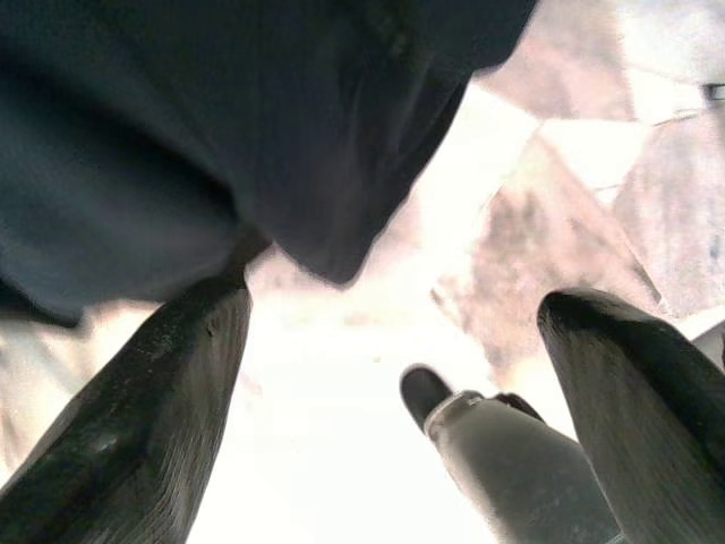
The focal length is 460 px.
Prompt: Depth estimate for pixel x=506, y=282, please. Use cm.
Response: About 70.9 cm

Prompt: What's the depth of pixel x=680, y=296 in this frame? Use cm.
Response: About 70.8 cm

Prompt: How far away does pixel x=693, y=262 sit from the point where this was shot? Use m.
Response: About 0.716 m

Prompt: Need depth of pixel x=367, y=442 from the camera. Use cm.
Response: About 67.6 cm

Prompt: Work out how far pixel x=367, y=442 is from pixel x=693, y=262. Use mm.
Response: About 581 mm

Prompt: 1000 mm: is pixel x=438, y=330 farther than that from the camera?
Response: No

